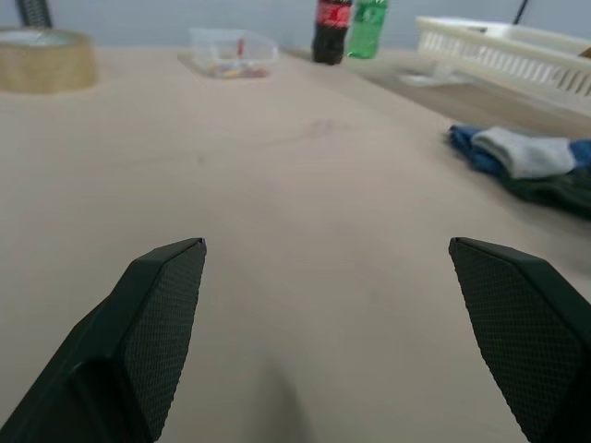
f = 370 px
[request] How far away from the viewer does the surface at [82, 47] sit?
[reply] 401 millimeters
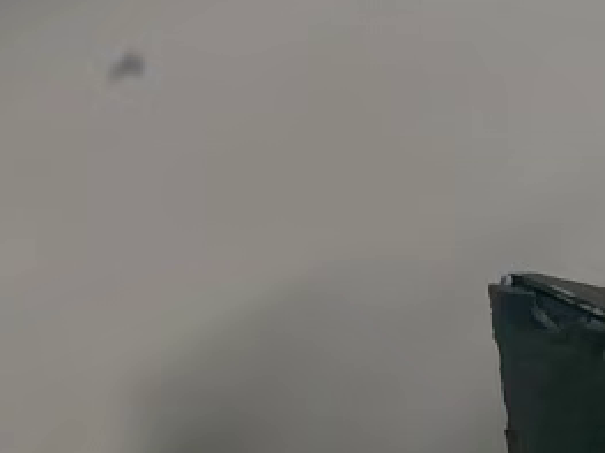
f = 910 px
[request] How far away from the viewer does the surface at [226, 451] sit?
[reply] 137 millimeters
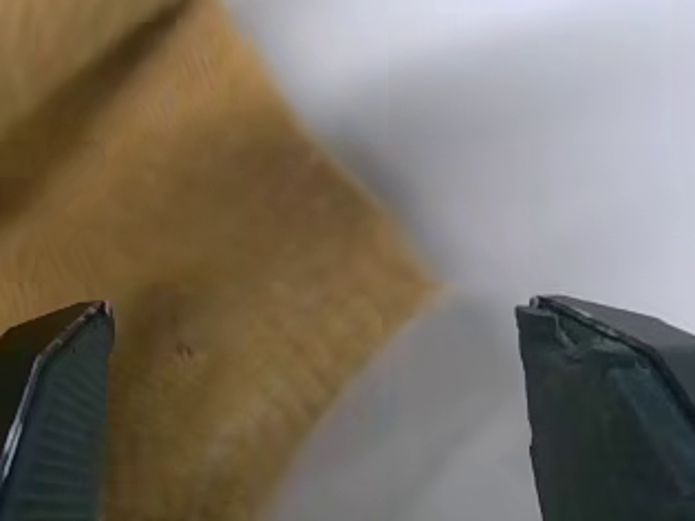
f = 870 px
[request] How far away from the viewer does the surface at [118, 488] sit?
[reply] 97 millimeters
